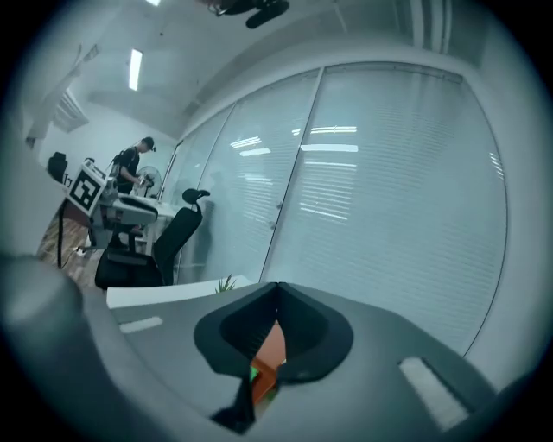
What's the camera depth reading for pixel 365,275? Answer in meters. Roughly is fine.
0.41 m.
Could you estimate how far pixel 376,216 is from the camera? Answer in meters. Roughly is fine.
0.42 m or so.
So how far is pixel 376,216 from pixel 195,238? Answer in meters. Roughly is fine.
Close to 1.34 m.
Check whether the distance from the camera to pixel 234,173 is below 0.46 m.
no
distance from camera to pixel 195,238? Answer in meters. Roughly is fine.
Approximately 1.10 m.
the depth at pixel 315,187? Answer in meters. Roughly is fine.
About 0.57 m from the camera.
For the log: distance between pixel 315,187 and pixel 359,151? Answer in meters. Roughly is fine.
About 0.26 m apart.
